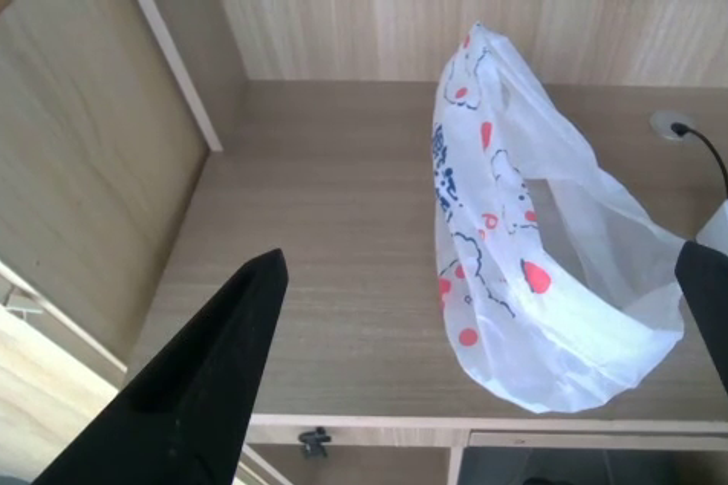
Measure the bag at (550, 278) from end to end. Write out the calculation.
True span ≈ 28.8 cm
Edge pixels: (432, 143), (639, 380)
Span in the image = √((639 - 432)² + (380 - 143)²) = 315 px
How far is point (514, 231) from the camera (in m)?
0.393
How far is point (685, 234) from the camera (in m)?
0.561
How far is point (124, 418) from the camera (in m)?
0.076
